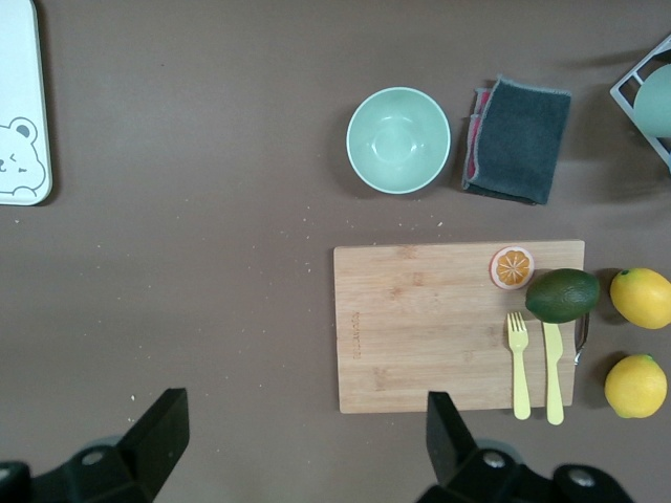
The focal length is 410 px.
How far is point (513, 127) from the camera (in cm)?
49.4
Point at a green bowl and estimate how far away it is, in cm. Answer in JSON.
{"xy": [399, 128], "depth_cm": 49.7}
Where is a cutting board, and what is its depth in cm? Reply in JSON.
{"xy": [420, 308], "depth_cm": 54.2}
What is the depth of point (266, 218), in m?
0.538
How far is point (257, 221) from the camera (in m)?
0.540
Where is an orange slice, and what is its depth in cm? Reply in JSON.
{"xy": [511, 267], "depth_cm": 52.6}
